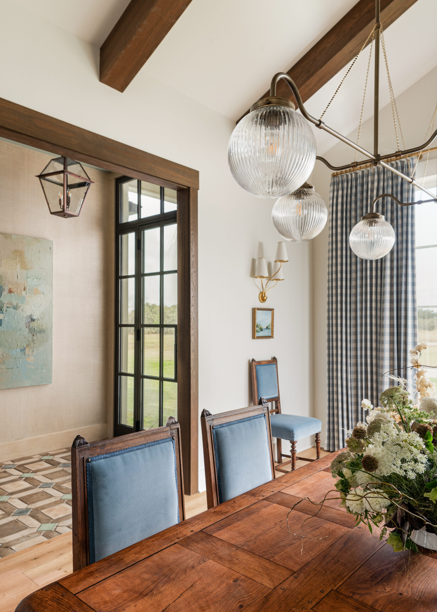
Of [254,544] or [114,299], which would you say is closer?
[254,544]

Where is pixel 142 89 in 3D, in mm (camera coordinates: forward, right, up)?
(2977, -526, 1493)

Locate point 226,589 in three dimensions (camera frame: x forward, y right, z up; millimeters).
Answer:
(1033, 18, -676)

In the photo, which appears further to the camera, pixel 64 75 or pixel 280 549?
pixel 64 75

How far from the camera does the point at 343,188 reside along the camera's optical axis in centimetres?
433

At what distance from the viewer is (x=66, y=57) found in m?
2.53

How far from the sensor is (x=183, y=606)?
971mm

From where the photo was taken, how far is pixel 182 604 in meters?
0.98

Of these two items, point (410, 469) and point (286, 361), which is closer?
point (410, 469)

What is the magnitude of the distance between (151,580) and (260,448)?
0.98 m

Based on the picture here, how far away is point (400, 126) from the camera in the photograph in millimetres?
3803

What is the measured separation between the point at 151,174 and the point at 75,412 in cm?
283

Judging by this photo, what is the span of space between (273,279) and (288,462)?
67.6 inches

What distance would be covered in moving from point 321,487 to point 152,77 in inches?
111

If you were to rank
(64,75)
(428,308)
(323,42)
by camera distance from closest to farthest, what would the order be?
(64,75) → (323,42) → (428,308)

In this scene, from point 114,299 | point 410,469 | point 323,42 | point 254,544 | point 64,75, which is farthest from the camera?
point 114,299

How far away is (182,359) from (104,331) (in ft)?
6.25

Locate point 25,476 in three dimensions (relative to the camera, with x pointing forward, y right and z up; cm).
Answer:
(371, -165, -146)

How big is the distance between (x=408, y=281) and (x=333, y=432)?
65.9 inches

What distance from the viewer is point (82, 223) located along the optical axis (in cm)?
476

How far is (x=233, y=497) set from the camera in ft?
5.66

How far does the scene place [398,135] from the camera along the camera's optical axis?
4.00m

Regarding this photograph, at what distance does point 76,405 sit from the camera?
4.66 m
